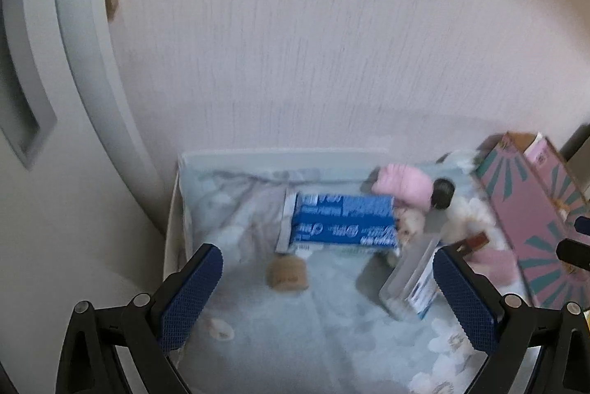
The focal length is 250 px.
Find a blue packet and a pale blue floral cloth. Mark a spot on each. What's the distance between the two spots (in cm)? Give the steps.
Blue packet: at (343, 226), depth ~ 27.6 cm
Pale blue floral cloth: at (288, 355), depth ~ 20.9 cm
Difference in the image plane ~ 13.8 cm
Depth difference = 27.6 - 20.9 = 6.7 cm
Total distance = sqrt(difference in the image plane**2 + depth difference**2) = sqrt(13.8**2 + 6.7**2) = 15.3 cm
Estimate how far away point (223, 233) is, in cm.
26.9
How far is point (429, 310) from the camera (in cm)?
26.2
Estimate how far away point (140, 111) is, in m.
0.200
